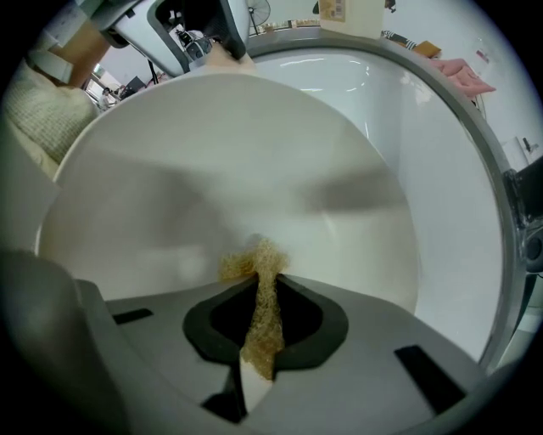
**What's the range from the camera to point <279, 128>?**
Estimated at 12.0 centimetres.

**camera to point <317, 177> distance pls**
Around 15.7 centimetres.

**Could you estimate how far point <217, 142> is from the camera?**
Estimated at 11.5 centimetres.

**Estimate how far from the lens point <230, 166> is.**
It's 13.1 centimetres away.

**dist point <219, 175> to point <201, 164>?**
Best guess: 2.2 centimetres.

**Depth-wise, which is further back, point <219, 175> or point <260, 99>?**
point <219, 175>

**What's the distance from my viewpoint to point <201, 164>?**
That's 12.1 centimetres.

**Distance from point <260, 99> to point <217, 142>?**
I get 5.8 centimetres.

